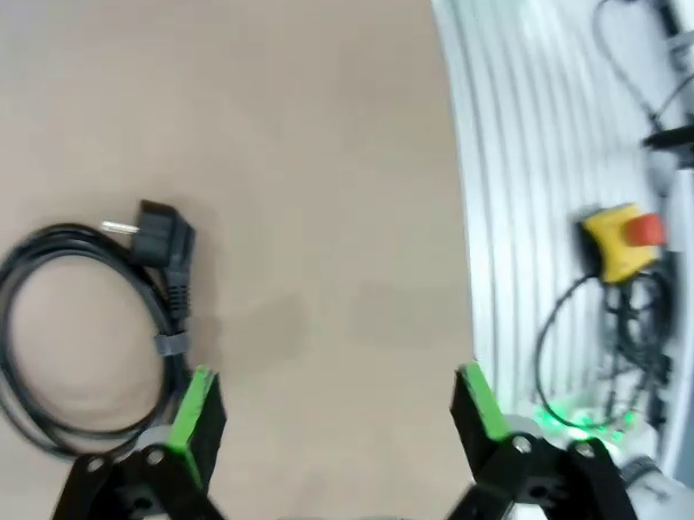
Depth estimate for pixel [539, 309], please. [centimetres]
Around 46.2 centimetres
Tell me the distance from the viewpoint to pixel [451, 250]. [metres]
Around 0.275 metres
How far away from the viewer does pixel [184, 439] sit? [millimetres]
Around 98 millimetres
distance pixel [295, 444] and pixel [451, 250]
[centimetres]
Around 16.7 centimetres
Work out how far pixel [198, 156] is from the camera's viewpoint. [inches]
Around 9.4 inches
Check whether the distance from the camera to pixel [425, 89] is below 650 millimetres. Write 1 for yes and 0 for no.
1
